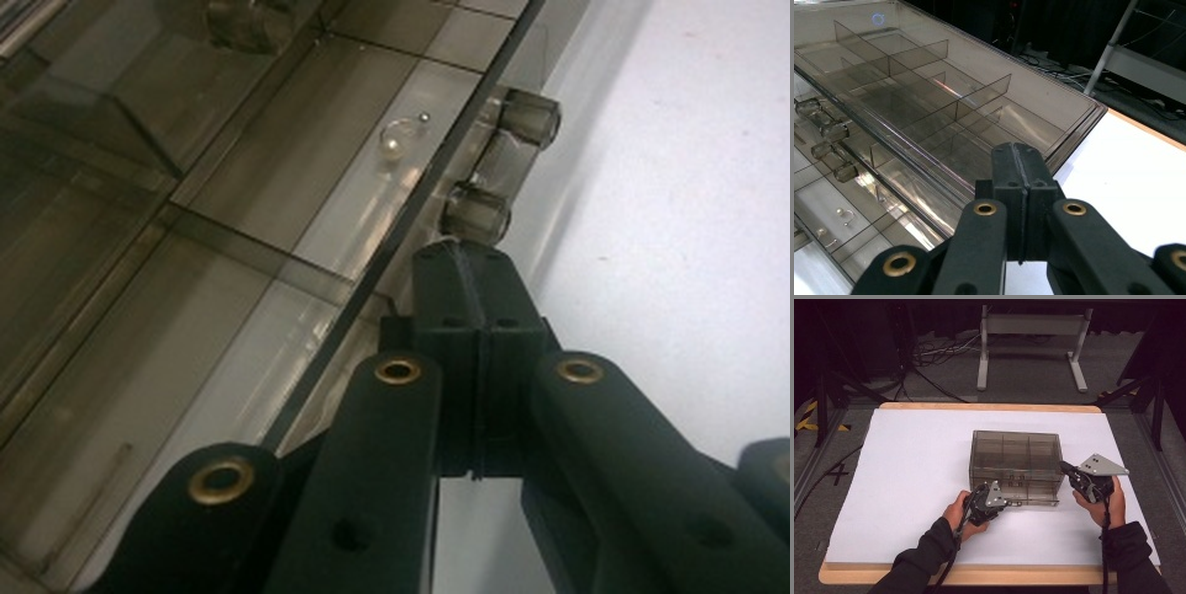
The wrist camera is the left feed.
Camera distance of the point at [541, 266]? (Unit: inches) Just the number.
4.5
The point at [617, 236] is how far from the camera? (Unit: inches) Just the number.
4.5
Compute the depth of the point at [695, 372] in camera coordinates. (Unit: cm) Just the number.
10.0
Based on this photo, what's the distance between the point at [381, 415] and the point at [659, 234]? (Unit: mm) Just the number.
82
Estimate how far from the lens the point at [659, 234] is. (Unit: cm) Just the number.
11.3
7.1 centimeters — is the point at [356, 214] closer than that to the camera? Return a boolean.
false
